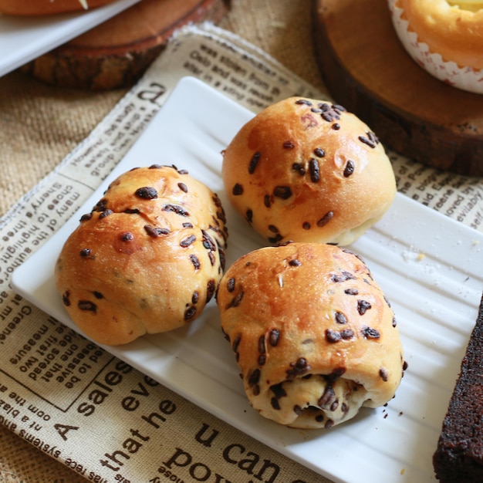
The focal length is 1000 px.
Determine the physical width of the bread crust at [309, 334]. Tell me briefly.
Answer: The physical width of the bread crust at [309, 334] comes out to 61 millimeters.
